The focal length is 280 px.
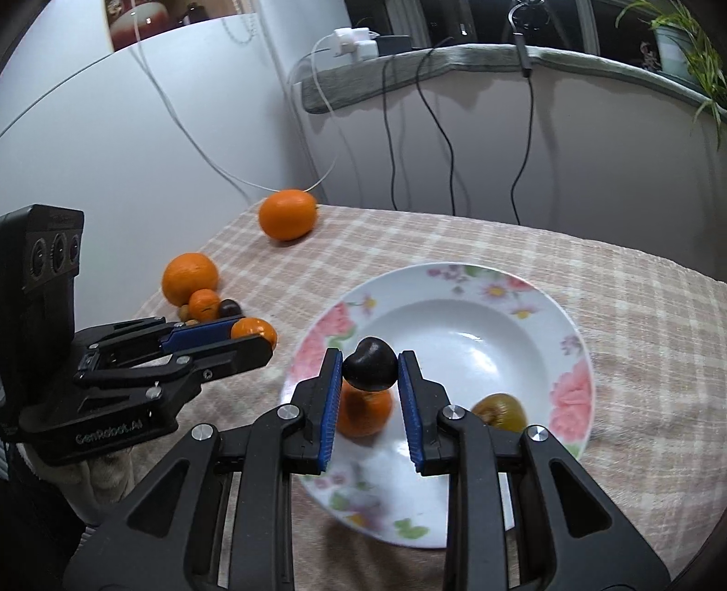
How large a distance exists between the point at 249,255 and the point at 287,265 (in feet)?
0.256

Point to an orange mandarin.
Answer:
(365, 413)

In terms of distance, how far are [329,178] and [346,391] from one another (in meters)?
0.552

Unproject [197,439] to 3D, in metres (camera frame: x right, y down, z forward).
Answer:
(-0.046, 0.041, 0.062)

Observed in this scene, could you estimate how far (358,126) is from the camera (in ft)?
1.506

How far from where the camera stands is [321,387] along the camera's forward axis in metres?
0.094

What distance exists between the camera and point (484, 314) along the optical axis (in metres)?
0.179

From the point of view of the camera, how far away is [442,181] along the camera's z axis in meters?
0.458

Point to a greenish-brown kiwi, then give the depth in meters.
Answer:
(500, 413), 0.115 meters

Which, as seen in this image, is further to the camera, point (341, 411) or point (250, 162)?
point (250, 162)

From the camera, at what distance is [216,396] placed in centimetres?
20.2

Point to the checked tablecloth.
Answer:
[641, 327]

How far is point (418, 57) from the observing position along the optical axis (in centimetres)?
30.5

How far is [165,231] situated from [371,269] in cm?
34.6

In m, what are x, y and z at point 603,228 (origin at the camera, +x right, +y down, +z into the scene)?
(0.393, -0.106, 0.329)

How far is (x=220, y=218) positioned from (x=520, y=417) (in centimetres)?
50.7

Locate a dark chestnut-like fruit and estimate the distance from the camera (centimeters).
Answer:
(369, 364), 11.5 centimeters

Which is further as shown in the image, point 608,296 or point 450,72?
point 450,72

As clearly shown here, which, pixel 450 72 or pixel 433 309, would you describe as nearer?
pixel 433 309

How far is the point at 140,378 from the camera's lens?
3.48 inches

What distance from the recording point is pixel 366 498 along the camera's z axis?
11.0 centimetres
